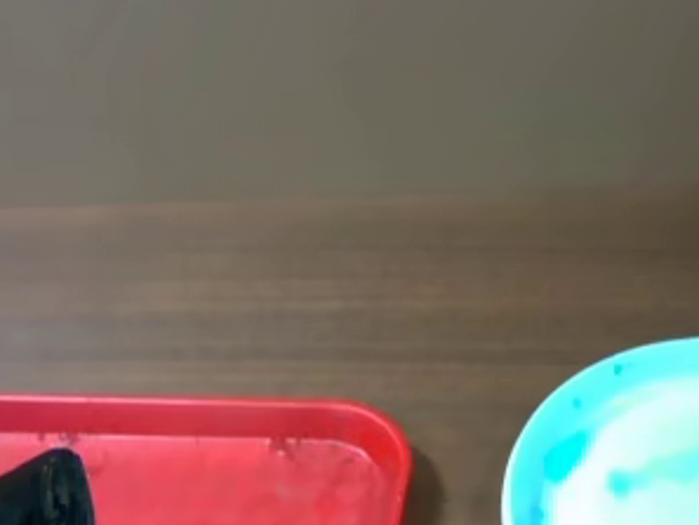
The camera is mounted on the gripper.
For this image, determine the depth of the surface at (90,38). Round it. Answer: 25 inches
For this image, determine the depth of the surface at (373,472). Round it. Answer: 14 inches
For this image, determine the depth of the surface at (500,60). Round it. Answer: 22 inches
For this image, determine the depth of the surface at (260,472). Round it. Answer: 15 inches
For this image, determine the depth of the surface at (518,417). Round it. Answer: 15 inches
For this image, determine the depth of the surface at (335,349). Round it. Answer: 18 inches
